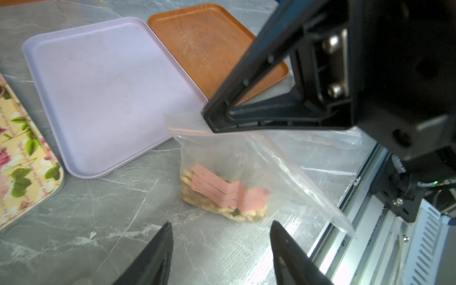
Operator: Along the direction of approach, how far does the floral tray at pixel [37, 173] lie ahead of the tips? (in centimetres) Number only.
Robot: 10.3
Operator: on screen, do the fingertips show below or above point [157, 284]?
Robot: above
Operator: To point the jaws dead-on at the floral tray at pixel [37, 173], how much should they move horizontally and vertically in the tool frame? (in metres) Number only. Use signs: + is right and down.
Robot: (-0.241, 0.041)
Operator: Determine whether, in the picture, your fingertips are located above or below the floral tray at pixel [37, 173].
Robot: below
